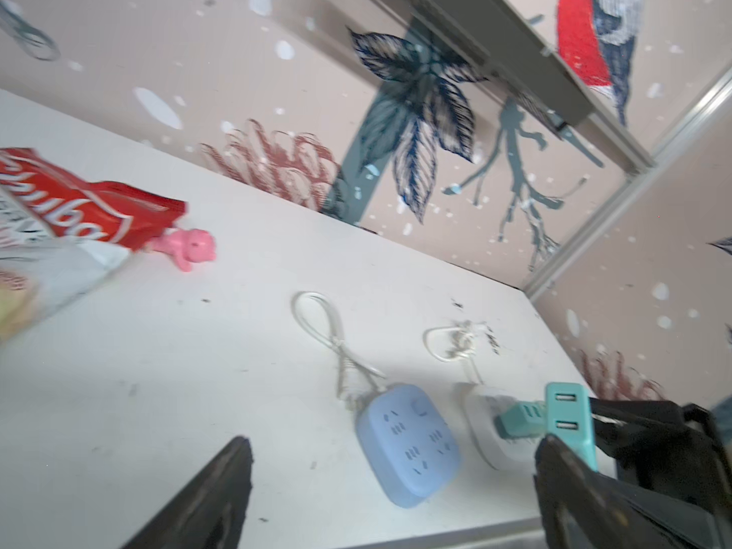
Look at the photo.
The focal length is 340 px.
Prompt: depth from camera for the blue socket at pixel column 408, row 445
Response: 350 millimetres.

Prompt: what is distance of the spot at column 374, row 451 to the camera
Response: 344 millimetres.

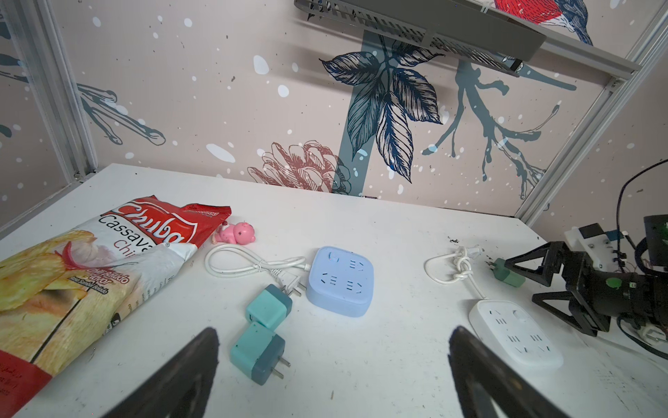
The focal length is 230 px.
Prompt: depth from camera for the blue socket block at pixel column 339, row 280
Response: 348 millimetres.

Prompt: what is distance of the white socket block at pixel column 515, row 333 to the camera
Response: 344 millimetres.

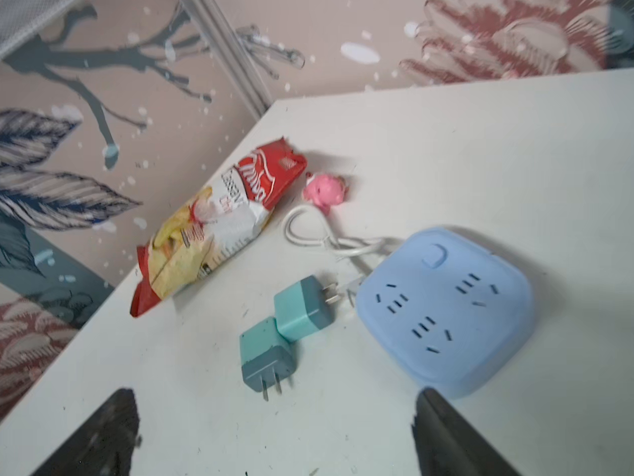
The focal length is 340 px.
Prompt: depth from camera for the pink toy at pixel column 325, row 188
Response: 386 millimetres.

Prompt: what is distance of the blue socket block at pixel column 447, row 312 to the camera
Response: 248 millimetres.

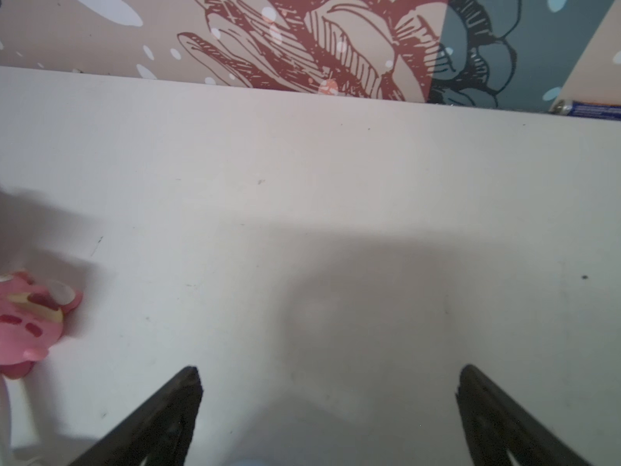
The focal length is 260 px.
Prompt: depth from camera for the battery at pixel column 595, row 110
Response: 166 millimetres.

Prompt: what is distance of the spot at column 426, row 197 to the camera
Response: 154 millimetres.

